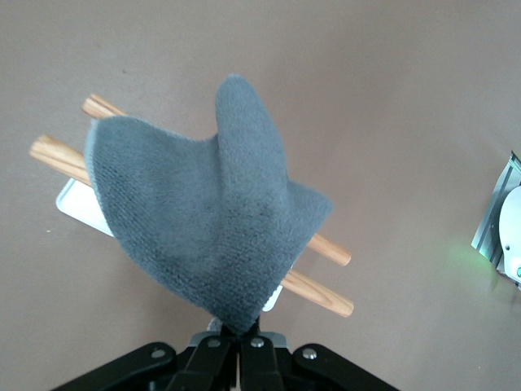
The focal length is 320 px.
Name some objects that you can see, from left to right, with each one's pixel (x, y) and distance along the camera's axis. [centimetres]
wooden drying rack: [50, 151], 16.0 cm
white metal device: [76, 199], 27.7 cm

